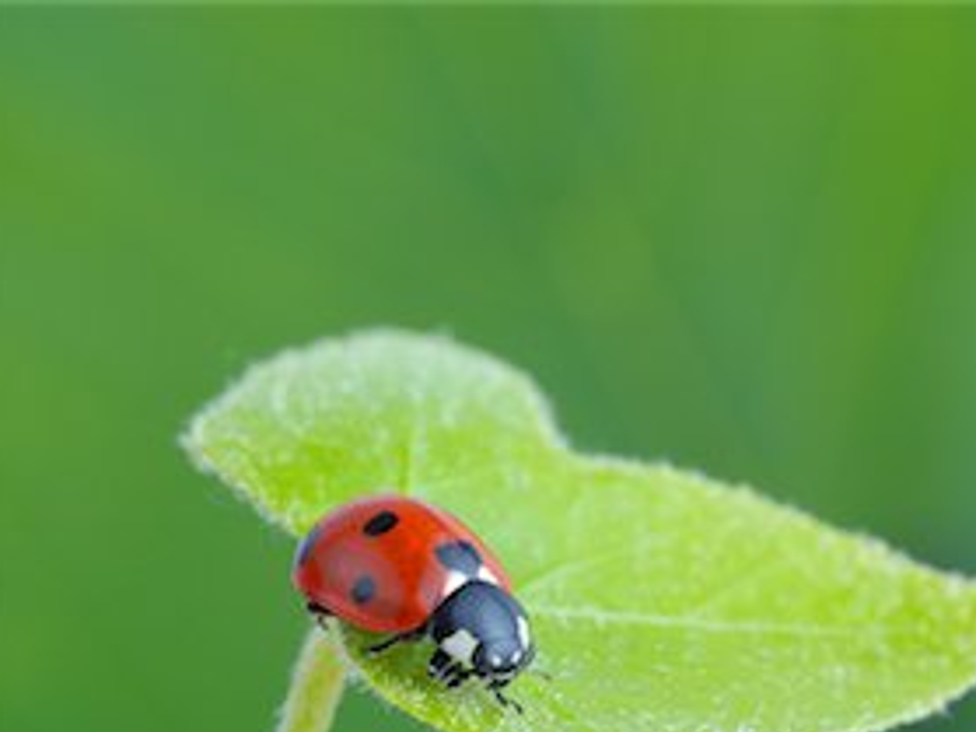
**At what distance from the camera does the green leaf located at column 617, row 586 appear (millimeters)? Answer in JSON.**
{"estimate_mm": 97}

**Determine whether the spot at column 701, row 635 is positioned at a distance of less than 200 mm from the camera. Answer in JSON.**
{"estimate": true}

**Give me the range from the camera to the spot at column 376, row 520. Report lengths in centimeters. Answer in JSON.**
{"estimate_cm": 10.1}

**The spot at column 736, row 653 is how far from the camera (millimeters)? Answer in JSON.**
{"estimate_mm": 96}

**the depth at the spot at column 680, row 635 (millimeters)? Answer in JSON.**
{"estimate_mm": 95}

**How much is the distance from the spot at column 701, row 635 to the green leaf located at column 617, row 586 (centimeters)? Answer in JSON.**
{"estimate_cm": 0.3}

